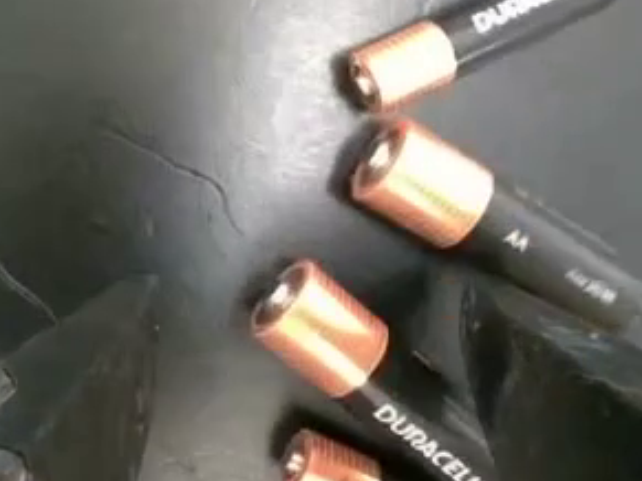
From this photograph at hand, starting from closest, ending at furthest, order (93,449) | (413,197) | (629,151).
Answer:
(93,449), (413,197), (629,151)

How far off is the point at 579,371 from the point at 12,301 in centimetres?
8.2

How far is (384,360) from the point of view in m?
0.127

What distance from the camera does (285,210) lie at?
121 millimetres

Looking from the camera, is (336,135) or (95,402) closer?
(95,402)

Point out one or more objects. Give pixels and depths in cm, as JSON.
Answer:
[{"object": "copper-topped batteries", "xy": [475, 20], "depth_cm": 11.1}]

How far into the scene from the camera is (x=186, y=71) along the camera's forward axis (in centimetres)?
11.2

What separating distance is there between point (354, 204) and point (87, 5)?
5.4 centimetres

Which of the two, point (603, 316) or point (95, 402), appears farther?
point (603, 316)

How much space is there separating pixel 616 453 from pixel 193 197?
7.1 cm

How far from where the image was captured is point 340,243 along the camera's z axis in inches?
4.89

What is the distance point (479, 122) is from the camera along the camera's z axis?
128 mm

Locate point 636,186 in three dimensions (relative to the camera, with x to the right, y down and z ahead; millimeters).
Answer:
(58, -10, 141)

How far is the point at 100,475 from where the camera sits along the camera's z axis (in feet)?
0.254

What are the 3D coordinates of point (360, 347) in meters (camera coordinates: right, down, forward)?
(0.006, 0.016, 0.112)

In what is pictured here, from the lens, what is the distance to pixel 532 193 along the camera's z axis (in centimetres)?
13.4

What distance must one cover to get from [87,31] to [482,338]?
0.074m

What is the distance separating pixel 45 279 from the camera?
0.111m
